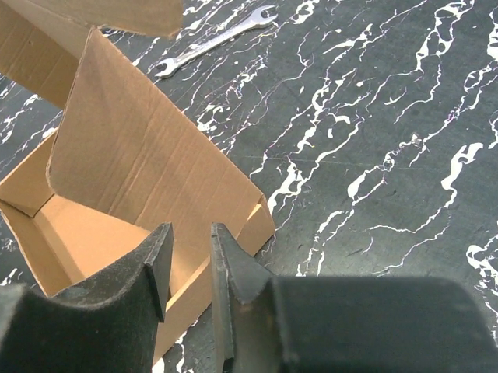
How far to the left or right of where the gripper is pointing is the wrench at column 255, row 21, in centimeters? Something like 7.8 centimeters to the right.
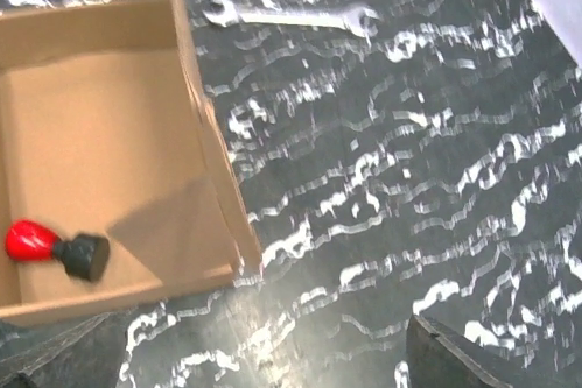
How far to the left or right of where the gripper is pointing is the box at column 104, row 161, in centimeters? Something like 16.0 centimeters to the left.
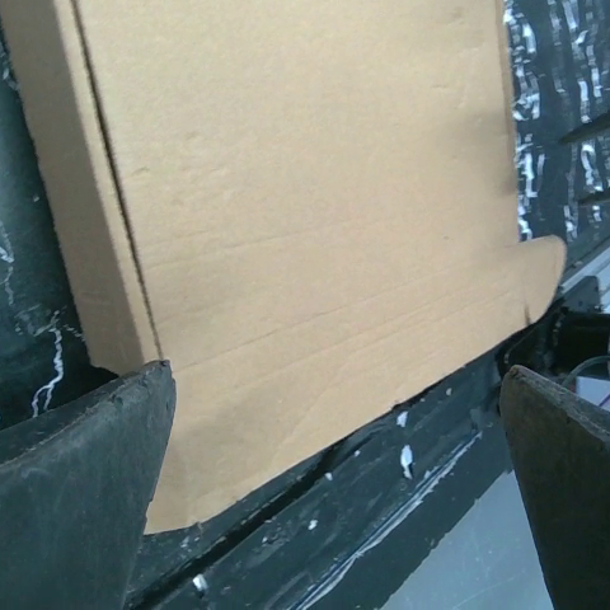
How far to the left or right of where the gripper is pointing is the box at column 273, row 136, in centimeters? Something like 2.6 centimeters to the left.
